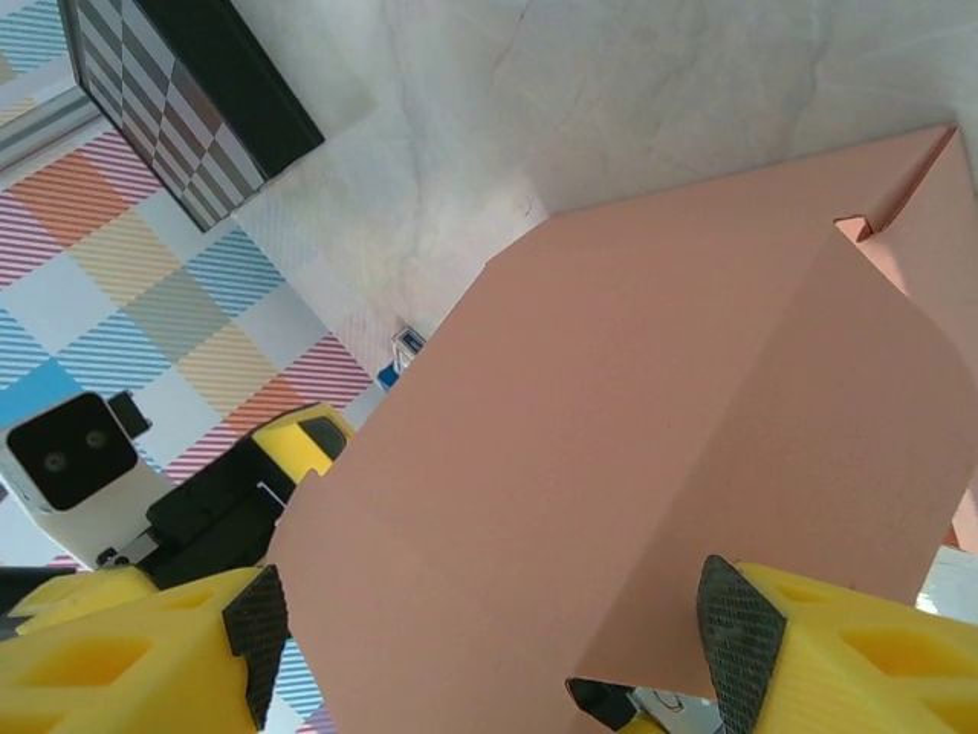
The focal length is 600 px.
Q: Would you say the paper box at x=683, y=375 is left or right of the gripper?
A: Right.
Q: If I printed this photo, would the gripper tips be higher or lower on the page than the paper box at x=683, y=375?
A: Lower.
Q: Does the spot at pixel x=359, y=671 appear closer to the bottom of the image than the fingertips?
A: Yes.
